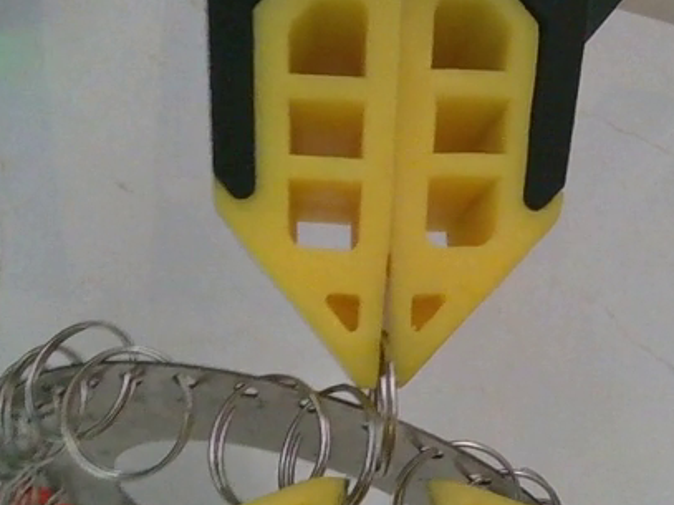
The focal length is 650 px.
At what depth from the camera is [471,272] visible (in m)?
0.10

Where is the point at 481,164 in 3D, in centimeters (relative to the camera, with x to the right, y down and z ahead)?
(2.0, -1.2, 9.2)

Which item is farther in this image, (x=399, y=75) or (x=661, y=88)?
(x=661, y=88)

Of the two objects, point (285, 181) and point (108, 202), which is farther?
point (108, 202)

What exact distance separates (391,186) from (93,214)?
263mm

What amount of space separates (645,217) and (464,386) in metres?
0.21

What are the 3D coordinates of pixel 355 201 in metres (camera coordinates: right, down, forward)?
(0.003, -0.007, 0.096)

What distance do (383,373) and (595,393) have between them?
27.1 centimetres

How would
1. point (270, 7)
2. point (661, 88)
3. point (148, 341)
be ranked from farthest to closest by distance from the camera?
1. point (661, 88)
2. point (148, 341)
3. point (270, 7)

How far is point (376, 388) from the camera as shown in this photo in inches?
4.00

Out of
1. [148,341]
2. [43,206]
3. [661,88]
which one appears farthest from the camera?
[661,88]

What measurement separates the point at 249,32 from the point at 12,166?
11.11 inches

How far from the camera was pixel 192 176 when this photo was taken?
0.35 metres

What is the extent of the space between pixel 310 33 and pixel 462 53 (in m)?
0.02

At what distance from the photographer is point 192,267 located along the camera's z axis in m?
0.32

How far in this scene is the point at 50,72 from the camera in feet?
1.23

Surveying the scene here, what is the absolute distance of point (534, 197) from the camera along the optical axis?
9.3cm

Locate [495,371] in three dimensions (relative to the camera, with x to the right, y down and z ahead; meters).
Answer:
(0.081, 0.061, 0.325)

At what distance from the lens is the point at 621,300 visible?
0.38 m

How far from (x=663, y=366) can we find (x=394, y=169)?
32.7cm

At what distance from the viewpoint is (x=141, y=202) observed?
0.34 metres

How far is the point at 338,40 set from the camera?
0.309 ft

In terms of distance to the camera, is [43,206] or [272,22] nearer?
[272,22]
